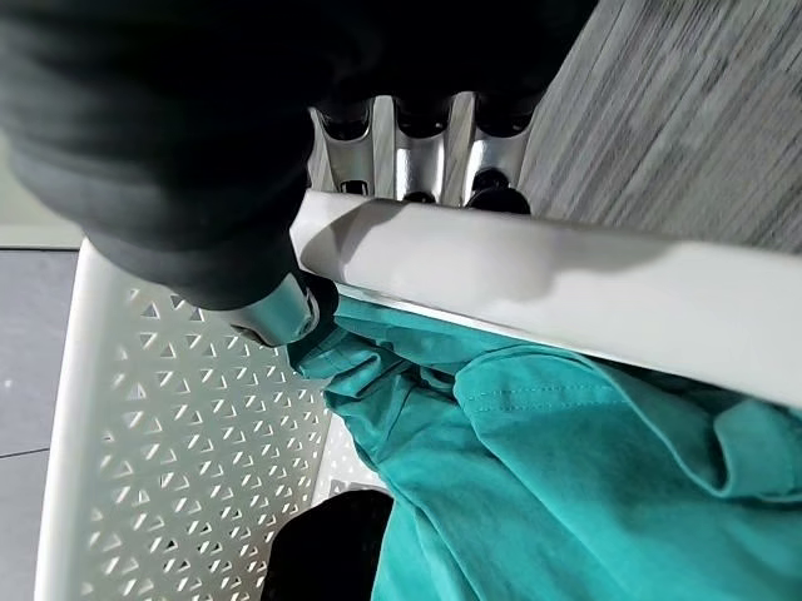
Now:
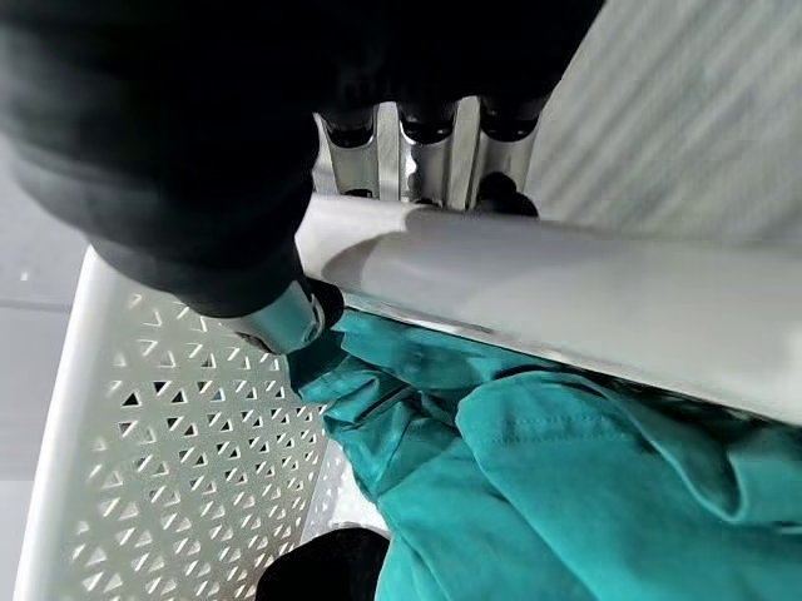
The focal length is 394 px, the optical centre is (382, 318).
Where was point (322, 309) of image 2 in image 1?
on the gripper
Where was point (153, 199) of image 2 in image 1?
on the gripper
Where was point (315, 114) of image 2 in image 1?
on the gripper
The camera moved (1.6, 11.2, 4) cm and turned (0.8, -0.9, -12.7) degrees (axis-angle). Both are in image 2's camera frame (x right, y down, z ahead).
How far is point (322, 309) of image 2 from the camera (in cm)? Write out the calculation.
Same point in image 1: it moves with the camera, so can't triangulate
Depth: about 10.5 cm
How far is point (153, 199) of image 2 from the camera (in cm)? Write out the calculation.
Same point in image 1: it moves with the camera, so can't triangulate
Depth: about 5.1 cm
